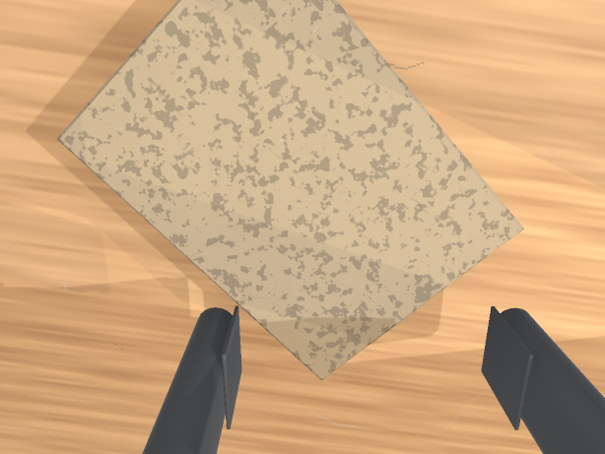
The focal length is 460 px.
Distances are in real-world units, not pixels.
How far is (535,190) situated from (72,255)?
0.492 feet

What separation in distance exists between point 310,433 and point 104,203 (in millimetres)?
113

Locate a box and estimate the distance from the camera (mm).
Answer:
(290, 168), 116 mm

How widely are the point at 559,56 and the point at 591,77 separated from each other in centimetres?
1.2

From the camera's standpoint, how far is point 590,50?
130mm

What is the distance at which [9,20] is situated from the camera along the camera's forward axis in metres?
0.13

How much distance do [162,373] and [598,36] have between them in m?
0.17

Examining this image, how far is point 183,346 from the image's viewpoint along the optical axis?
0.17 meters

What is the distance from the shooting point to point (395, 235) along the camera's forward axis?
122 mm

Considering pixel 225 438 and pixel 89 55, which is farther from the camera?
pixel 225 438

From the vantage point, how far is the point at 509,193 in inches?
5.66

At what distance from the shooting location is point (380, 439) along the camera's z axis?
177 millimetres

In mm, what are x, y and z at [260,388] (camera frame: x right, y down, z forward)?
(-15, 60, 170)

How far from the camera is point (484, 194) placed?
118mm

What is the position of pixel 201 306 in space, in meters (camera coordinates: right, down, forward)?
(-0.035, 0.027, 0.159)

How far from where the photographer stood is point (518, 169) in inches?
5.56
